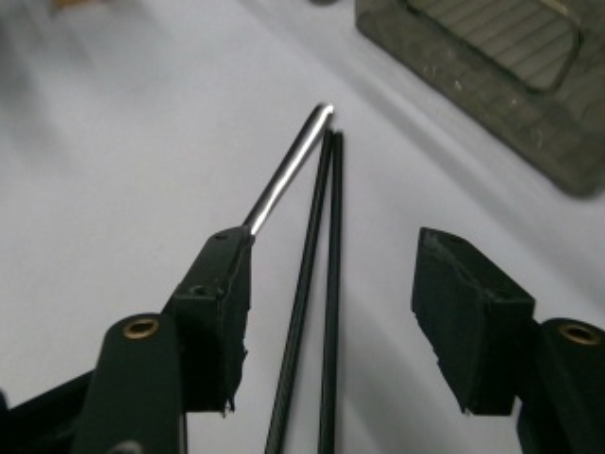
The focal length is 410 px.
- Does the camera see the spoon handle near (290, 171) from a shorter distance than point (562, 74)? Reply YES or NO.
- NO.
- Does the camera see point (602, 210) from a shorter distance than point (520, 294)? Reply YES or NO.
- NO.
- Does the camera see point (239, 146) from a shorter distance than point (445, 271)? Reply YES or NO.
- NO.
